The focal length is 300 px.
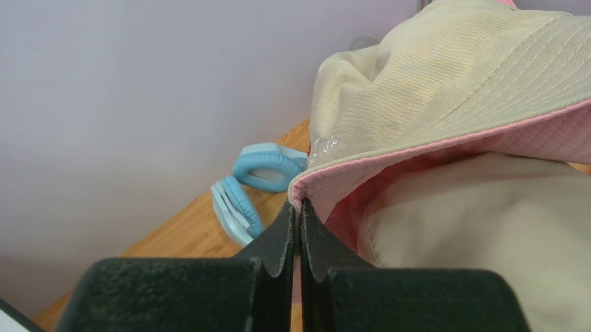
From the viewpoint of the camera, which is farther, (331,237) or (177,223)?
(177,223)

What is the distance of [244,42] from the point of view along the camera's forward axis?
49.8 cm

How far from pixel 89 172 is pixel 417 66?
0.492 metres

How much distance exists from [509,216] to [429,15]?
119 mm

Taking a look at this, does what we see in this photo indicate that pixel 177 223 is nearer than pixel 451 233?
No

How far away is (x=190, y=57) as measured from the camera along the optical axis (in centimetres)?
46.0

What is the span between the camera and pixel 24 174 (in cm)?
40.6

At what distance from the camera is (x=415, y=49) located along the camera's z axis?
154mm

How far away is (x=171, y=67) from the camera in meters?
0.450

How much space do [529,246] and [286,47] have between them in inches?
19.67

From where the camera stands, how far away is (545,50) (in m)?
0.126

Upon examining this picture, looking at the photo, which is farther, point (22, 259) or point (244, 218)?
point (22, 259)

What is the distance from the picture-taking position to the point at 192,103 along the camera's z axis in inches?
19.61

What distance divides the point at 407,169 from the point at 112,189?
0.474m

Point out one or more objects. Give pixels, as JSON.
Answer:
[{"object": "light blue padded ring", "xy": [260, 169]}]

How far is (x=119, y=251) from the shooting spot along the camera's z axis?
0.552 meters

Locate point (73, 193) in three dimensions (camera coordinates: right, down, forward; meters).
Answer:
(-0.348, 0.038, 0.455)

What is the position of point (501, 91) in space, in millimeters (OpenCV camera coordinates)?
(88, -34, 129)
